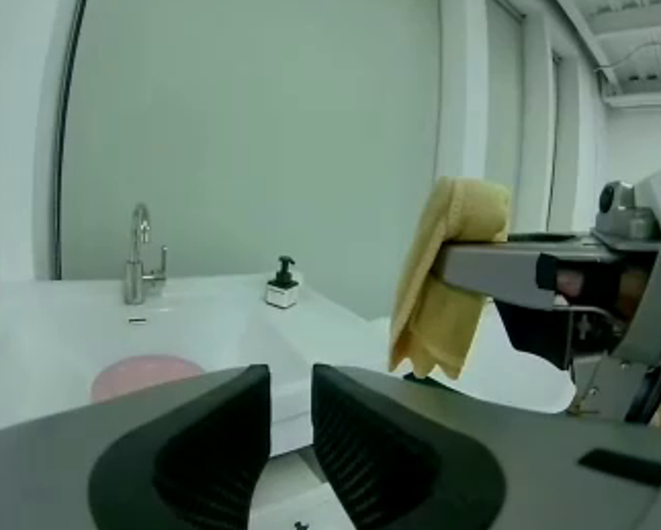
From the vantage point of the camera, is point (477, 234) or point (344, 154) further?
point (344, 154)

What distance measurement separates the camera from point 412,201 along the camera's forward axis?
4.908 feet

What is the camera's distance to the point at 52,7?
16.30 inches

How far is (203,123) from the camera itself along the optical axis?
869 millimetres

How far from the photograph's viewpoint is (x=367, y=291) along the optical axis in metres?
1.462

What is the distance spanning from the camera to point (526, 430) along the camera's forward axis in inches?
2.36

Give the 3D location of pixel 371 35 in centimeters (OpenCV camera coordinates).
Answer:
(20.9, -99.5, 114.0)

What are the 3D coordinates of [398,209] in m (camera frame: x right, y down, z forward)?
(0.323, -0.256, 1.452)

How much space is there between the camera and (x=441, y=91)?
1450 mm

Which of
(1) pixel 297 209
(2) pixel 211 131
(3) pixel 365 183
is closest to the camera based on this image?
(2) pixel 211 131

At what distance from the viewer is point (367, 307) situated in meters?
1.491

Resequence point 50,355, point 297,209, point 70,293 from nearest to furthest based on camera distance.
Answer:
1. point 50,355
2. point 70,293
3. point 297,209

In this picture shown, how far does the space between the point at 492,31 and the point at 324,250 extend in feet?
6.224

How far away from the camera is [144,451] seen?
5.7 centimetres

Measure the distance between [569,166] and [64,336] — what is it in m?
3.528

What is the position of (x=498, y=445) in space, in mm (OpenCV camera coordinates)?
(34, 37, 57)

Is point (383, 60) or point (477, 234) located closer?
point (477, 234)

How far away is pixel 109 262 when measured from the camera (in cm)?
81.9

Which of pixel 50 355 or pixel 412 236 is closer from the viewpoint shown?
pixel 50 355

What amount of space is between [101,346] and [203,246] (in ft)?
1.514

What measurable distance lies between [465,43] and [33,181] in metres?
1.866

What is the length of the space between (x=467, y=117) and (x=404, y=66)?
405 millimetres

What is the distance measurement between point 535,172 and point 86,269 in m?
2.664
